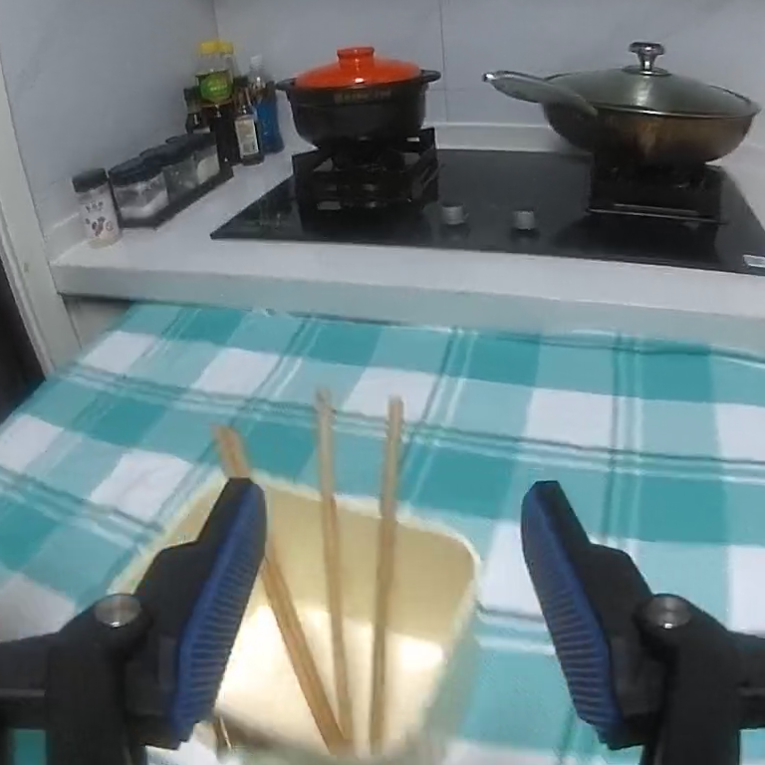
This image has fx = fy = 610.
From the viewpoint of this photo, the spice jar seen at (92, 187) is 79.1 centimetres away.
